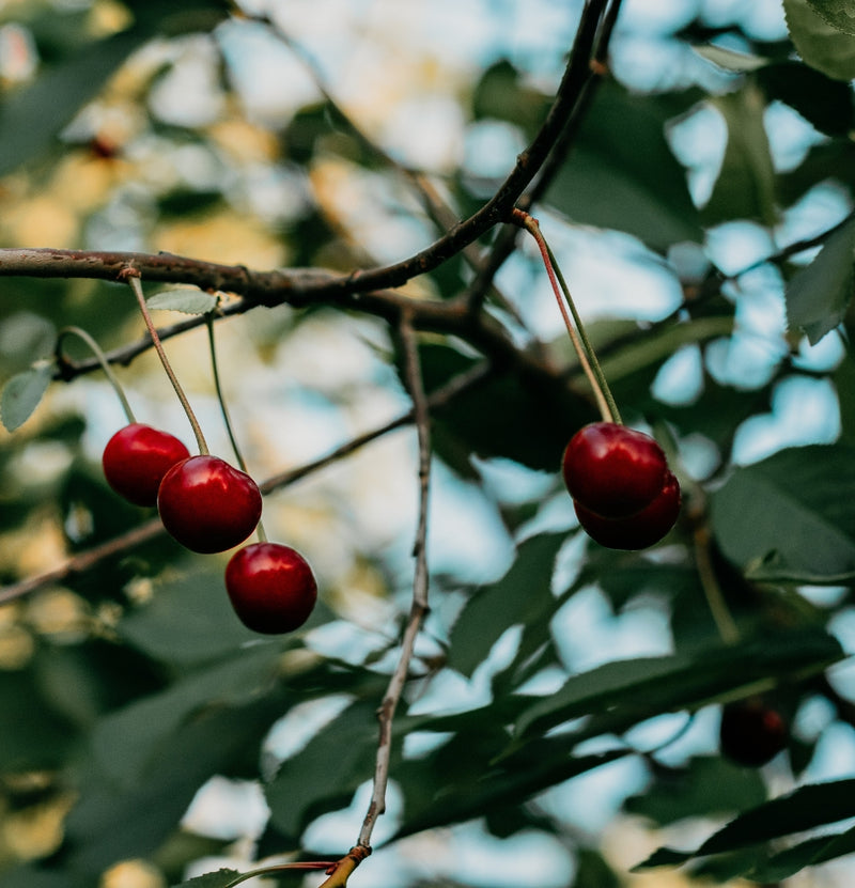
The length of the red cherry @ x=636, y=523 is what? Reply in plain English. Best guess, 18 millimetres.
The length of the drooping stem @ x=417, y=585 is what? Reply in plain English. Best guess, 104 millimetres.
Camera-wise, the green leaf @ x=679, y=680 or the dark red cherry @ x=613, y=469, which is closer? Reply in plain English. It's the dark red cherry.
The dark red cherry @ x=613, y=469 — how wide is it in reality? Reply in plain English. 19 millimetres wide.
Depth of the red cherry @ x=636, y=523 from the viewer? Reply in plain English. It's 284 millimetres away.
